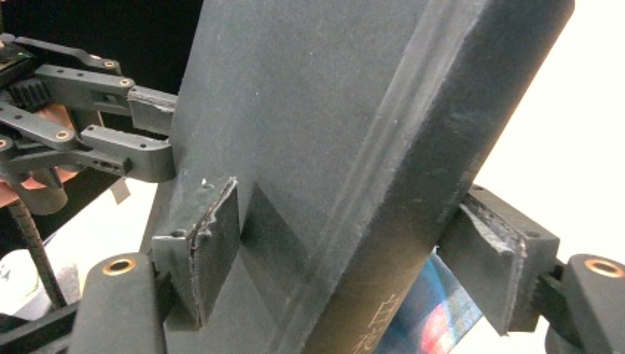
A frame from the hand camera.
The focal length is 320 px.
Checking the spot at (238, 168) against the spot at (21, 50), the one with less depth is the spot at (238, 168).
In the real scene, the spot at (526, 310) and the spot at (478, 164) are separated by 3.2 cm, point to point.
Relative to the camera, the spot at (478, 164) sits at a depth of 6.2 cm.
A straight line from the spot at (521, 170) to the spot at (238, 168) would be 21.9 cm long.
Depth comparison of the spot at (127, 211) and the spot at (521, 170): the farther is the spot at (127, 211).
